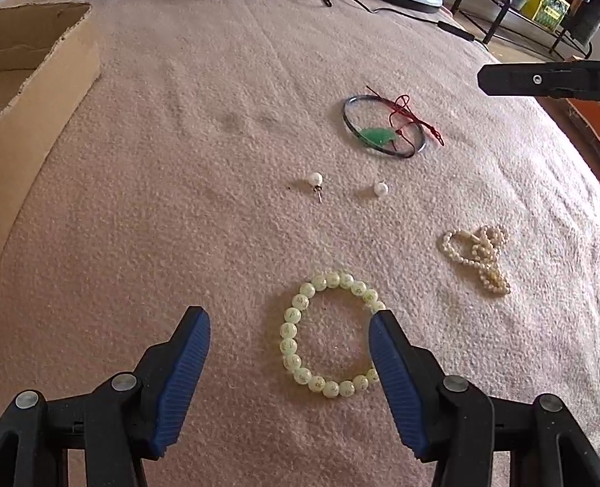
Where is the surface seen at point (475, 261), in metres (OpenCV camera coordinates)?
(0.117, 0.013, 0.210)

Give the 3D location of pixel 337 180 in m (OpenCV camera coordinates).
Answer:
(0.024, -0.039, 0.215)

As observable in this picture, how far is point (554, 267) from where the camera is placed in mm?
235

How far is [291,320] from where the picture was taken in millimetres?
161

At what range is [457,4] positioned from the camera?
1.502m

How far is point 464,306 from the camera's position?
0.630 feet

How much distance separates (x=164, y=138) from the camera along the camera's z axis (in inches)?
7.86

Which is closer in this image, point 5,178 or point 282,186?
point 5,178

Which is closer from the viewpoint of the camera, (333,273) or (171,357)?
(171,357)

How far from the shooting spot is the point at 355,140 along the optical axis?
239 mm

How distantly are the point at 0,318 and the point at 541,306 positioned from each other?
0.342 meters

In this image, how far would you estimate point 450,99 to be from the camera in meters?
0.311

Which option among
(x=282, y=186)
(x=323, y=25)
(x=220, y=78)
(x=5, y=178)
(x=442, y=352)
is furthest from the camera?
(x=323, y=25)

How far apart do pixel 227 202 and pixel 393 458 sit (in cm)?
16.1

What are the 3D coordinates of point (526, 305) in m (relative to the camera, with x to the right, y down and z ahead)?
(0.162, 0.046, 0.206)

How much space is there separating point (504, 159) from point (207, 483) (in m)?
0.341

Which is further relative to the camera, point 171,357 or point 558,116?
point 558,116

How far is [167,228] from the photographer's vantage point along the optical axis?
170 millimetres

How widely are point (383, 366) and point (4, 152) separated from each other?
18.8cm

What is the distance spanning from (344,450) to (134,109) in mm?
241

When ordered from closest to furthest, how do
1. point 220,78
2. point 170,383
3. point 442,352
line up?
point 170,383, point 442,352, point 220,78

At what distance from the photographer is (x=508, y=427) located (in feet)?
0.209

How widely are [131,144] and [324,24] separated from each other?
272 millimetres
